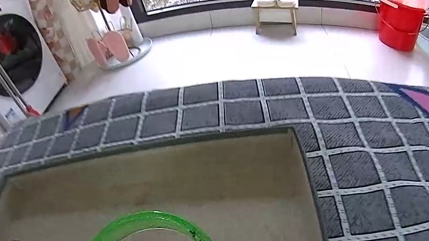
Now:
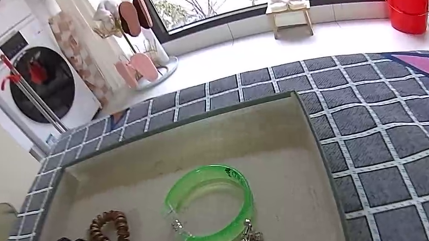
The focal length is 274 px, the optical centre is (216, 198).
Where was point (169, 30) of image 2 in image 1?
[148, 11]
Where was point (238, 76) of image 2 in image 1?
[220, 84]
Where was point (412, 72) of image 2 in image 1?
[421, 114]
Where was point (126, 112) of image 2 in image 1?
[83, 109]
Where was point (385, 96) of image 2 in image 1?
[391, 142]
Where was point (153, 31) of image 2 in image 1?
[131, 9]
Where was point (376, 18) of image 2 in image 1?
[364, 28]
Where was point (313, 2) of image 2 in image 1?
[301, 3]
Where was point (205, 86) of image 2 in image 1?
[178, 91]
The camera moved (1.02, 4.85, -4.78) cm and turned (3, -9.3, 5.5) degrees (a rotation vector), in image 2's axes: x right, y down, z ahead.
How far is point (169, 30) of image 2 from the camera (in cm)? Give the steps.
In image 1: (148, 11)
Lens distortion: too large to triangulate
Estimated depth ≈ 172.8 cm
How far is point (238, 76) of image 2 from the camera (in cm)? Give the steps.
In image 1: (220, 84)
Lens distortion: too large to triangulate
Estimated depth ≈ 33.2 cm
